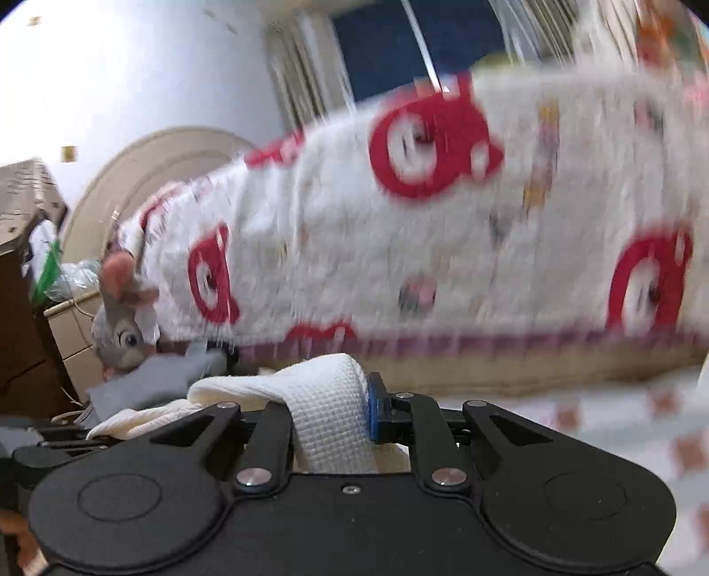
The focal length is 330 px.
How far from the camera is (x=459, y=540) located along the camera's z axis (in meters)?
0.04

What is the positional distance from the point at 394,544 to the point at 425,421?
4.5cm

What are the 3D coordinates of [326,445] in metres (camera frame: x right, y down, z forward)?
(-0.008, 0.044, 0.096)

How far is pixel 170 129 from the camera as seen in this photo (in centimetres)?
137.6

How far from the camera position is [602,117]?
1.154ft

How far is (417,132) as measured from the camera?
0.50 m

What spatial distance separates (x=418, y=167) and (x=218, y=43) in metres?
2.27

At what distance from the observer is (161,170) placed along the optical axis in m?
1.33

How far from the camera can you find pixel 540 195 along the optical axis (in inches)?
17.25

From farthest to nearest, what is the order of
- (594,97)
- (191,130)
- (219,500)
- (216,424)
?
(191,130) → (594,97) → (216,424) → (219,500)

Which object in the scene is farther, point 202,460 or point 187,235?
point 187,235

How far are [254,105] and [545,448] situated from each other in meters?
2.64

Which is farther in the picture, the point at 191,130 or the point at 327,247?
the point at 191,130

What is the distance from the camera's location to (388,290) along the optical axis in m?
0.60

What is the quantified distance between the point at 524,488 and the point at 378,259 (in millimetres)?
548

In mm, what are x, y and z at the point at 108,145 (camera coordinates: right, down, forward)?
(-1163, -756, 1124)

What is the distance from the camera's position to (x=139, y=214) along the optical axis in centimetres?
93.1
